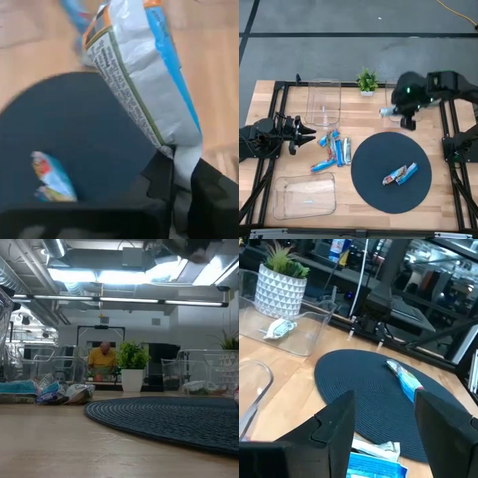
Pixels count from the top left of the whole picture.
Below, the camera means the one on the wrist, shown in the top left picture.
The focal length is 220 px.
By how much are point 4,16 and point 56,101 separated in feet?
0.70

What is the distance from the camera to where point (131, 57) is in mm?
78

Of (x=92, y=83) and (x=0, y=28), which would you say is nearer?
(x=92, y=83)

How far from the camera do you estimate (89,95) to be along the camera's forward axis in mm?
420

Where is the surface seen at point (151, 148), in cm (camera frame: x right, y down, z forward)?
(5.8, 5.4, 38.9)

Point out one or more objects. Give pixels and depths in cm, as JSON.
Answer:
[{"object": "silver-white bar", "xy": [137, 73], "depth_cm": 7.9}]

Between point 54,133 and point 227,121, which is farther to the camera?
point 54,133

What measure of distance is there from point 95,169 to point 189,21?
0.34 metres

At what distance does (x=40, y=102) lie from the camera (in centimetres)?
43.2

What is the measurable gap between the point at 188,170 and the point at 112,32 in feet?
0.19

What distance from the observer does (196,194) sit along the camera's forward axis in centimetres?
6.8

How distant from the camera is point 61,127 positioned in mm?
419

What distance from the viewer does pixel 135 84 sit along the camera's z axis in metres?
0.08

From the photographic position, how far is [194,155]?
8.1 cm

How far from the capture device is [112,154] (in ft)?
1.31

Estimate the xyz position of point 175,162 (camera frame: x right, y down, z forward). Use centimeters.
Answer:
(2.3, 1.7, 8.4)

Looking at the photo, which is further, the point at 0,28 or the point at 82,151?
the point at 0,28

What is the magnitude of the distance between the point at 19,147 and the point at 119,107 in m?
0.20
